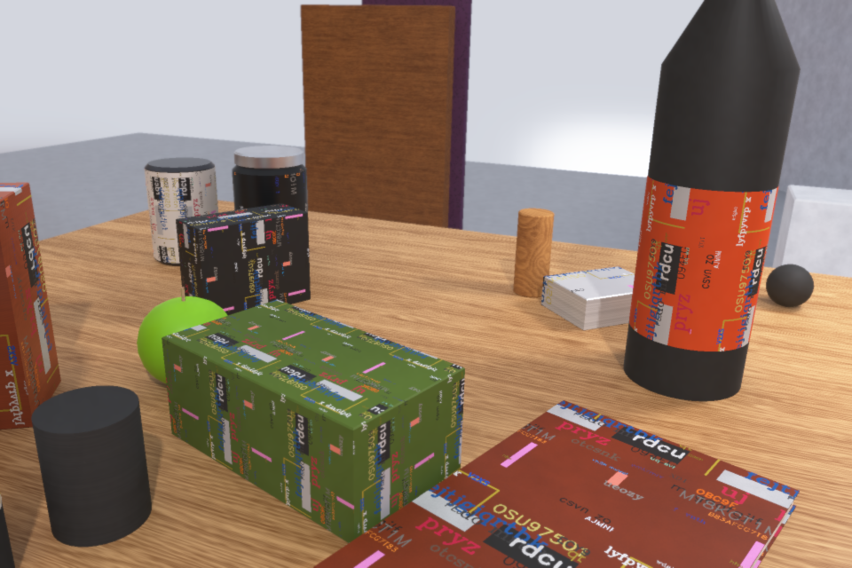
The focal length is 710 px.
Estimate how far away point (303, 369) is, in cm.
39.9
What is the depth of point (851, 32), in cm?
390.7
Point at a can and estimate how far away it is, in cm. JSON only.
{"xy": [177, 200], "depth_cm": 76.1}
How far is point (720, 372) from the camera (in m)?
0.513
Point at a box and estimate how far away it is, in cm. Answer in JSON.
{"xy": [316, 412], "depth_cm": 35.5}
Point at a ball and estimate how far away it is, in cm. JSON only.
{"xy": [790, 285], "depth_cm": 68.8}
